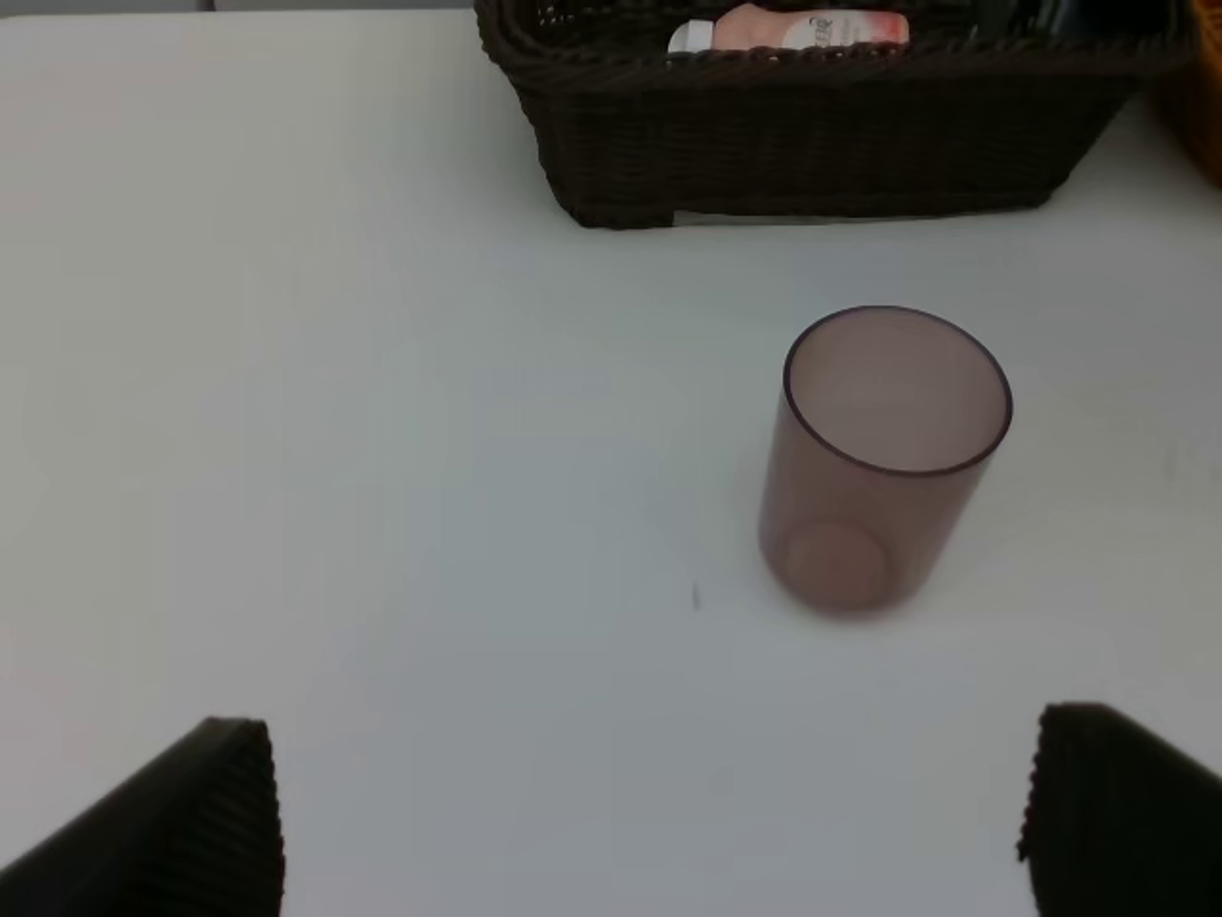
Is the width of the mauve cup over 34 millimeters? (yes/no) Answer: Yes.
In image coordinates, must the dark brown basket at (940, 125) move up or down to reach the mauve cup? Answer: Down.
